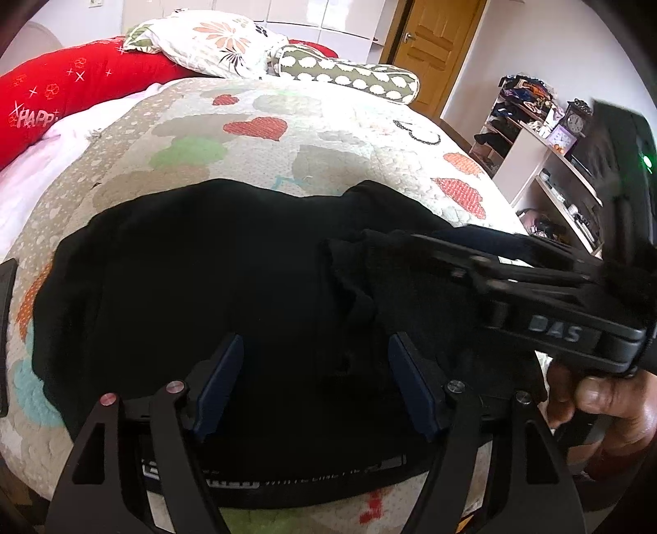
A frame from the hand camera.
[request] How much distance separates the camera from point [452, 100]? Tell me briefly.
[reply] It's roughly 224.4 cm from the lens.
[request] How much distance separates the camera from point [194, 387]? Tell me briefly.
[reply] It's roughly 7.1 cm from the lens.
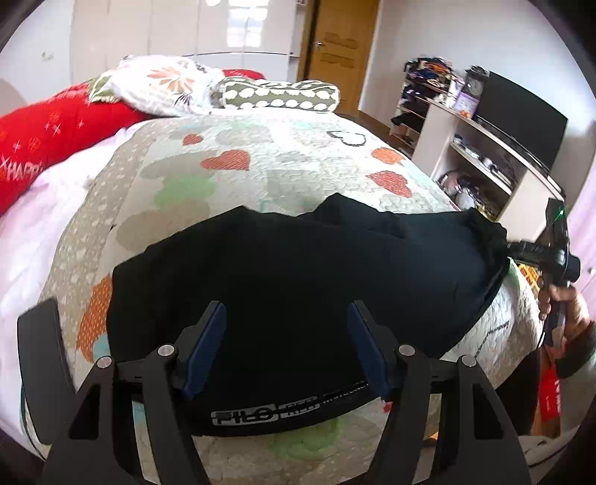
[request] How much distance separates the camera from point [180, 115]? Tell me briefly.
[reply] It's roughly 55.4 cm from the lens.
[request] How much distance separates the camera from point [390, 265]? Tell me briefly.
[reply] It's roughly 21.0 cm from the lens.
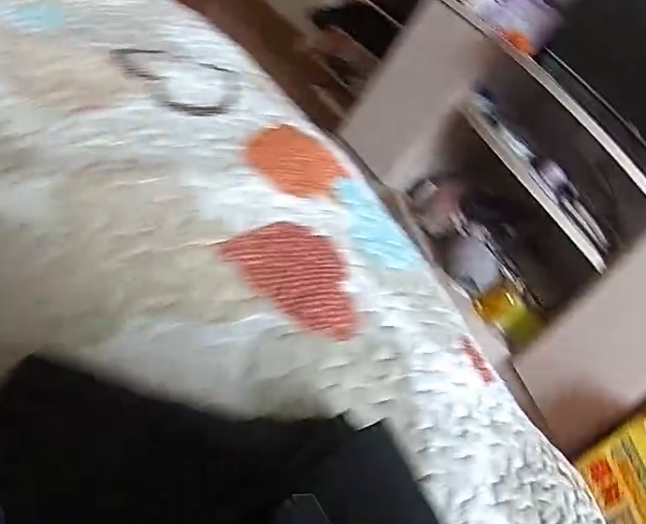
[request] How much distance separates the camera from point [65, 192]? Tell me briefly.
[reply] It's roughly 27.4 cm from the lens.
[request] How much distance separates the camera from point [303, 522]? Tell me briefly.
[reply] It's roughly 9.5 cm from the lens.
